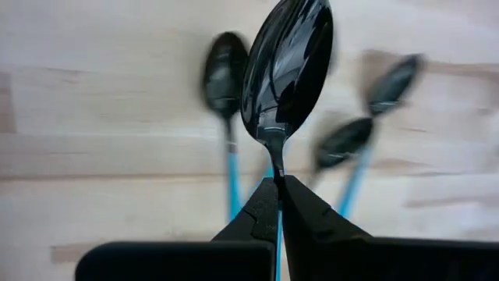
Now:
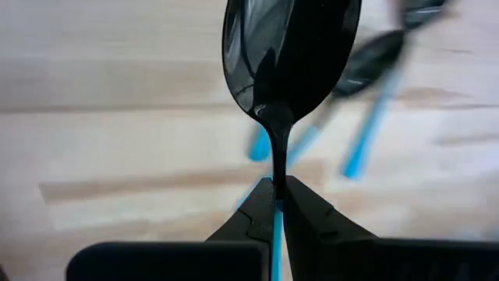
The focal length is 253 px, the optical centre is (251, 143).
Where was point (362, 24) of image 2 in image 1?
[339, 111]
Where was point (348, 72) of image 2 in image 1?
[329, 148]
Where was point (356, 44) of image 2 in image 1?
[334, 127]
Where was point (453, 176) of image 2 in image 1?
[428, 235]
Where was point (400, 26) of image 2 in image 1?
[368, 115]
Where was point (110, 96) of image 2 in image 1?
[130, 166]
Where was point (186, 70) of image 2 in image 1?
[197, 145]
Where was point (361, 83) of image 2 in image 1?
[340, 156]
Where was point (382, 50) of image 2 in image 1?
[355, 132]
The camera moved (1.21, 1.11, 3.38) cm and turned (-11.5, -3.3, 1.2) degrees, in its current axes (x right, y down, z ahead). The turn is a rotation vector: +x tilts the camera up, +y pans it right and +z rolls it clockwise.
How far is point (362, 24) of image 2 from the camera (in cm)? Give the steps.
Match in image 1: (339, 111)
Lens distortion: small
Without the rotation = (339, 111) rotated by (11.5, 3.3, -1.2) degrees = (359, 54)
Shift in y = 54 − 24 = 30 px
Pixels from centre = 54 − 143 = -89 px
Depth = (focal length × move down − pixels from centre × move ahead) / shift = (253 × 1.11 − (-89) × 3.38) / 30 = (280.83 − (-300.82)) / 30 = 581.65 / 30 = 19.4 cm
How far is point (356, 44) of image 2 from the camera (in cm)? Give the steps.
Match in image 1: (334, 127)
Lens distortion: small
Without the rotation = (334, 127) rotated by (11.5, 3.3, -1.2) degrees = (353, 72)
Shift in y = 72 − 44 = 28 px
Pixels from centre = 72 − 143 = -71 px
Depth = (focal length × move down − pixels from centre × move ahead) / shift = (253 × 1.11 − (-71) × 3.38) / 28 = (280.83 − (-239.98)) / 28 = 520.81 / 28 = 18.6 cm
